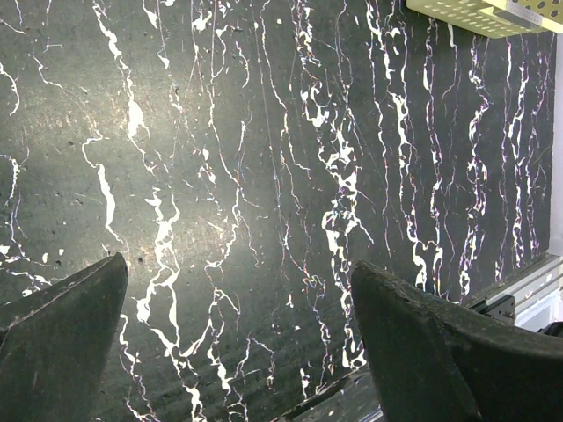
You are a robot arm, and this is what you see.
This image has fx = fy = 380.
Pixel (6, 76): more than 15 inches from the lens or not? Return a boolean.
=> False
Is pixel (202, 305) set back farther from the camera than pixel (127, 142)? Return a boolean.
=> True
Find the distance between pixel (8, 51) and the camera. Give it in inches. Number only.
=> 9.4
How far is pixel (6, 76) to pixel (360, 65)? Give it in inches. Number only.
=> 13.3
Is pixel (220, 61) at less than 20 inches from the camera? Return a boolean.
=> True
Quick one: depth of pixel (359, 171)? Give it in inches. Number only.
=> 17.7
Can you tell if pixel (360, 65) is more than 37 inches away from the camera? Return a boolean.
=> False
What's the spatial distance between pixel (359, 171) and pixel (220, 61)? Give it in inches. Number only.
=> 8.0
